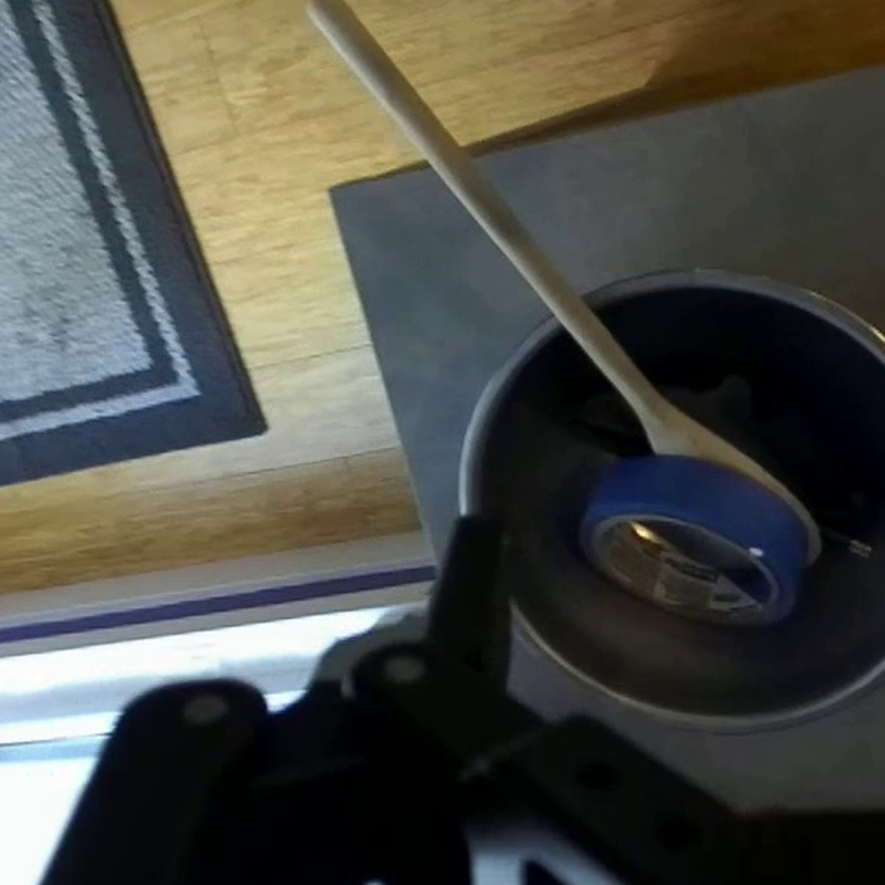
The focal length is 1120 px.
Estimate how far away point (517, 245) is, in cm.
38.9
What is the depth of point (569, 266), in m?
0.490
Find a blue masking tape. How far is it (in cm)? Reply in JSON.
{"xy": [690, 534], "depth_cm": 44.3}
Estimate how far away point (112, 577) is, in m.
1.656
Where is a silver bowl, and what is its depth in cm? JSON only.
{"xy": [765, 358], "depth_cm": 45.5}
